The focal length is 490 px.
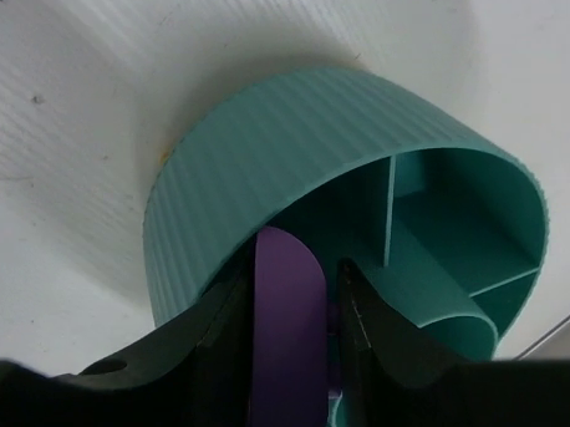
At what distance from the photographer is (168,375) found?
6.8 centimetres

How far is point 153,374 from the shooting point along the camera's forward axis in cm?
6.9

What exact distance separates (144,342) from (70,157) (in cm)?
13.3

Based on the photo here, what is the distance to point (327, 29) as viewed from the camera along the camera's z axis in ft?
0.677

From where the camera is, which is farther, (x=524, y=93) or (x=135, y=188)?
(x=524, y=93)

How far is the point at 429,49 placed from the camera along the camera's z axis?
0.756ft

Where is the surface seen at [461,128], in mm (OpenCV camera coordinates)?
(57, -27, 156)

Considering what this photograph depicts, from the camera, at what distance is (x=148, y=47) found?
0.185 m

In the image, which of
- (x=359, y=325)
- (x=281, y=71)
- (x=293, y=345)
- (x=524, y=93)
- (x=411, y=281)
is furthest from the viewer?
(x=524, y=93)

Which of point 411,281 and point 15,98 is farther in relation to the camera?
point 15,98

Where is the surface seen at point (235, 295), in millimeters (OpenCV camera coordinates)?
(-11, 19, 113)

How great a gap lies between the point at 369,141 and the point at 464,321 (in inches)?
3.23

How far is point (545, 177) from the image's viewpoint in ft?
1.055

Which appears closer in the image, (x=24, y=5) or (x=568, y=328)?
(x=24, y=5)

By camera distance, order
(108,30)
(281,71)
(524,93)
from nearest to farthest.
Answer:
(108,30) → (281,71) → (524,93)

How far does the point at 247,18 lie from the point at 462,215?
0.408 ft

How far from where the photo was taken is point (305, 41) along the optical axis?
0.677ft

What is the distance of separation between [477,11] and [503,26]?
0.021m

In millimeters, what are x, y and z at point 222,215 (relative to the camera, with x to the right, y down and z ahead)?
(-18, 1, 141)

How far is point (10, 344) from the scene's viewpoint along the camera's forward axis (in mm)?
239

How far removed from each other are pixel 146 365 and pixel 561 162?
1.068ft

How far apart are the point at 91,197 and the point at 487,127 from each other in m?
0.211

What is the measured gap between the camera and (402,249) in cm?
16.9
